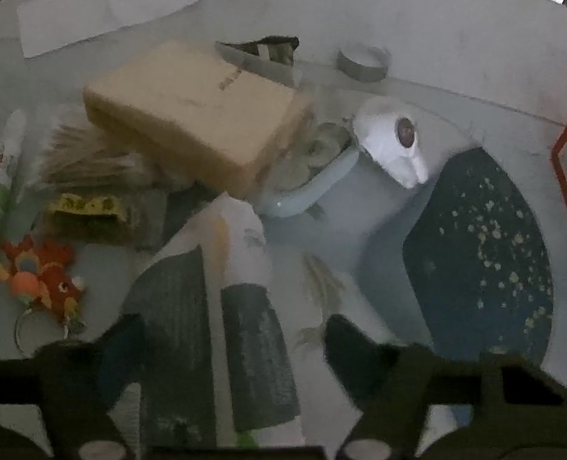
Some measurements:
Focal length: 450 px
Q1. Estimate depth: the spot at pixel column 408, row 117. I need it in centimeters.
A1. 25.2 cm

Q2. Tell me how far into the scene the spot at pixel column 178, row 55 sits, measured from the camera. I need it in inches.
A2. 9.2 in

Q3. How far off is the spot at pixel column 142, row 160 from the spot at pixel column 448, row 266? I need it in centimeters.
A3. 17.5 cm

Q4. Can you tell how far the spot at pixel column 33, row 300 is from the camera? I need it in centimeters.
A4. 19.2 cm

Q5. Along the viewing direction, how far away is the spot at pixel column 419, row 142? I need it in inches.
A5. 11.3 in

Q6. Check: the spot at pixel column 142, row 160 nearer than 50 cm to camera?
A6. yes

